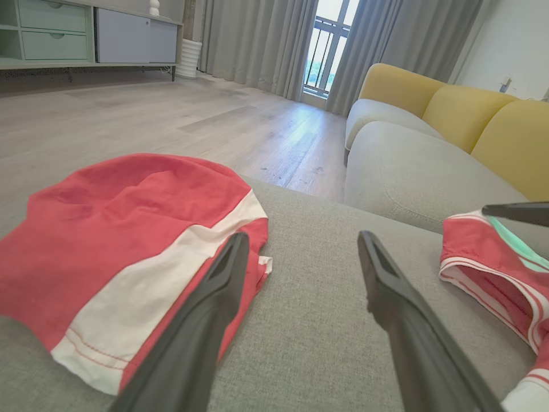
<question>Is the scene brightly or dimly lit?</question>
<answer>It is brightly lit, with daylight coming in through the window.</answer>
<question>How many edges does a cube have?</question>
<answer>A cube has 12 edges.</answer>
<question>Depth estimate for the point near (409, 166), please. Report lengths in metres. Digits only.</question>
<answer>0.75</answer>
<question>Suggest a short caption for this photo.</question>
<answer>Robot gripper above clothes in a living room</answer>
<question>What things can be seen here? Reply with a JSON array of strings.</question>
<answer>["gripper fingers", "red and white cloth items", "grey upholstered surface", "yellow and grey sofa", "curtains", "window", "cabinet", "wooden floor"]</answer>
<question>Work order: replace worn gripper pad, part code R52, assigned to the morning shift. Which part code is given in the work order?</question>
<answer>The part code is R52.</answer>
